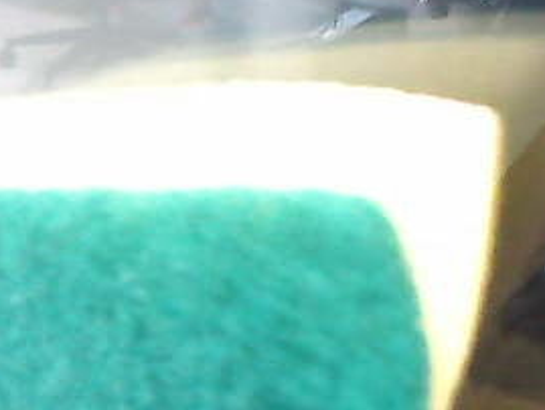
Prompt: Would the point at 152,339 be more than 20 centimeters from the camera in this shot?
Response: No

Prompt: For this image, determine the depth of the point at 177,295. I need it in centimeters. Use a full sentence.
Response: The point at 177,295 is at a depth of 9.0 centimeters.

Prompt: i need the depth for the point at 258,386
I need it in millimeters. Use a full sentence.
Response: Along the camera's viewing axis, the point at 258,386 is 87 millimeters out.

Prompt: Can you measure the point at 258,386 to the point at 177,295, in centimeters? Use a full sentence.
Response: From the point at 258,386 to the point at 177,295 it is 1.1 centimeters.

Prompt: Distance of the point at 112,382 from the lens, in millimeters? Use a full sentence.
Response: The distance from the camera to the point at 112,382 is 97 millimeters.

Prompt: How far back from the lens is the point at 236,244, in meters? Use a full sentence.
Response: The point at 236,244 appears at a camera distance of 0.086 meters.

